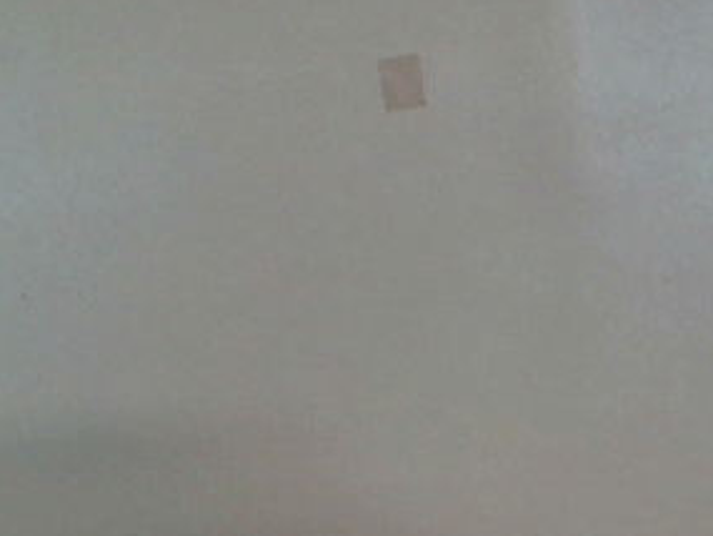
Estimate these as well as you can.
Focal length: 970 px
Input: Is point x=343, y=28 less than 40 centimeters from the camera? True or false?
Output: false
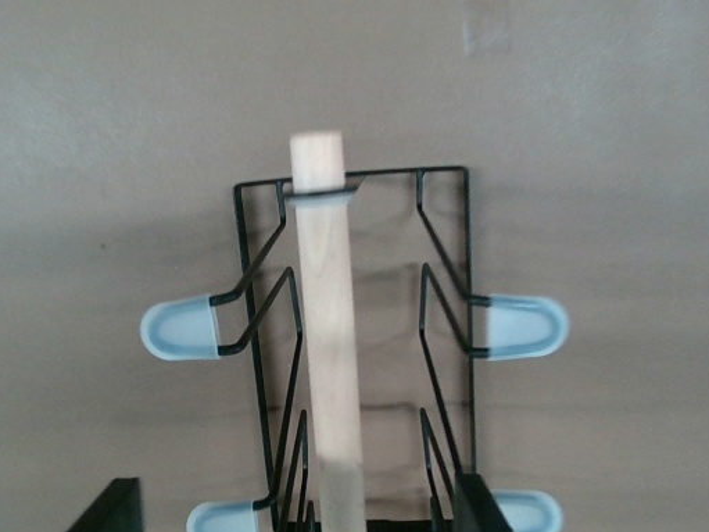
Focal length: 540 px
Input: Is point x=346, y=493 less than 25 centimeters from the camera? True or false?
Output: true
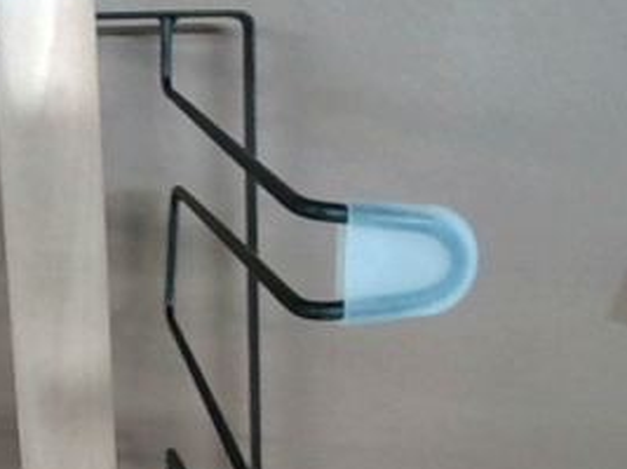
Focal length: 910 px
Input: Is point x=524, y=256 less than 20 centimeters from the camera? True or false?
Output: false
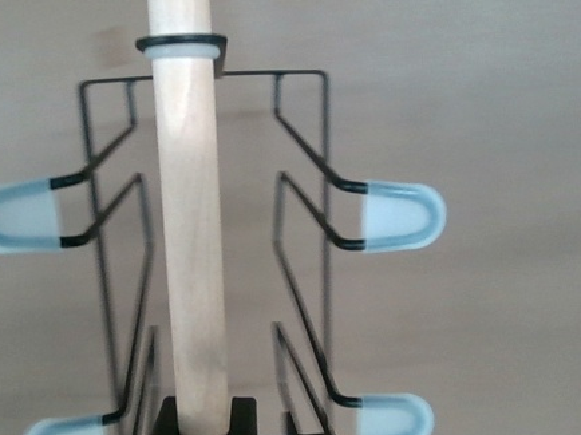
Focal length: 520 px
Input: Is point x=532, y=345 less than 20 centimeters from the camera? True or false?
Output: false
